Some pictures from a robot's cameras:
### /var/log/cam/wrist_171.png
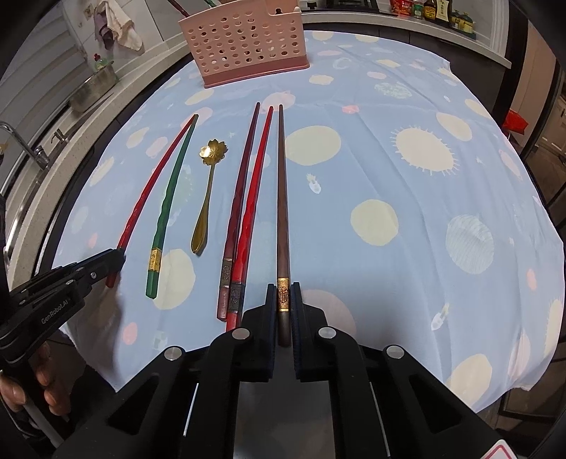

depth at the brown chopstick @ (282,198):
15.8 cm
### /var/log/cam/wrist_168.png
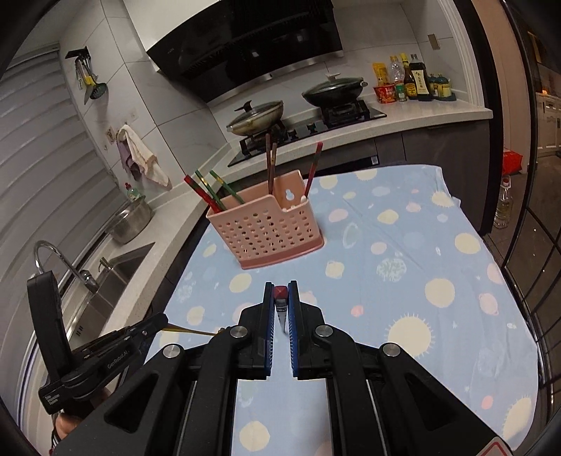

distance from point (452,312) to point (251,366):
29.5 cm
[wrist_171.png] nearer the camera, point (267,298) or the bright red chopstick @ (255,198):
point (267,298)
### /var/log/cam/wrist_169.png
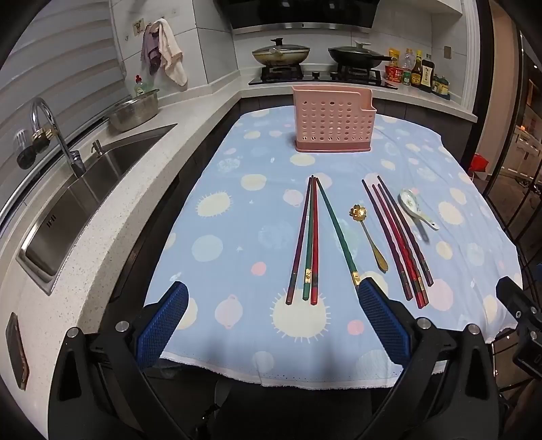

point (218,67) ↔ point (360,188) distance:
100.4 cm
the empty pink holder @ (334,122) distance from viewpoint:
39.5 cm
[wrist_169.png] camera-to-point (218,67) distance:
85.7 cm
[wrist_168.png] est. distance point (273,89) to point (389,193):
106.8 cm
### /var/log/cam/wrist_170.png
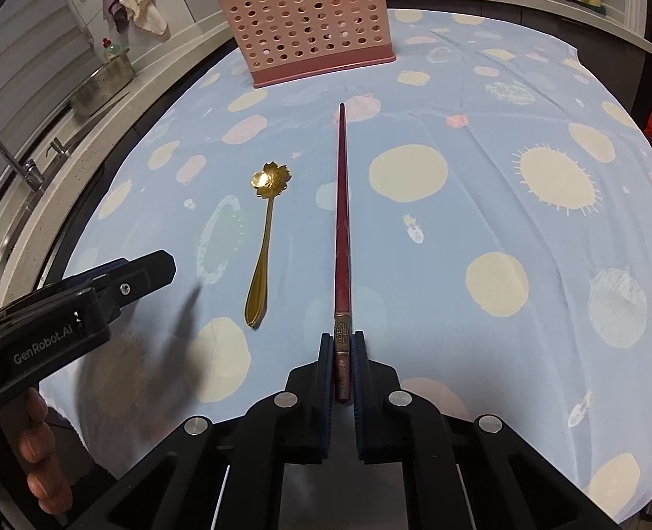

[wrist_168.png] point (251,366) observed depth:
6.3 cm
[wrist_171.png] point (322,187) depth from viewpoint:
15.8 cm
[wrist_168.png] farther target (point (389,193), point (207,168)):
point (207,168)
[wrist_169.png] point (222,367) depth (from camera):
17.9 cm
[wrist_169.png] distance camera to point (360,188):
35.0 cm
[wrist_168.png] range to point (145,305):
45.0 cm
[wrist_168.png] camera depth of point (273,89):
111.1 cm
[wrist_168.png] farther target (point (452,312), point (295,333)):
point (452,312)
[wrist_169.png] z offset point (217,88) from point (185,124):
32.7 cm
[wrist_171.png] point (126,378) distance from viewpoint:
11.1 cm
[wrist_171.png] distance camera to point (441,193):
13.7 cm
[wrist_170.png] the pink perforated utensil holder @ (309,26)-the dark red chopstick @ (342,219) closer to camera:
the dark red chopstick
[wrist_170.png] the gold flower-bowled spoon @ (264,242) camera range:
17.5 cm
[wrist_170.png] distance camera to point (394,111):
21.5 cm
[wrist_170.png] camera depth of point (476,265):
13.2 cm
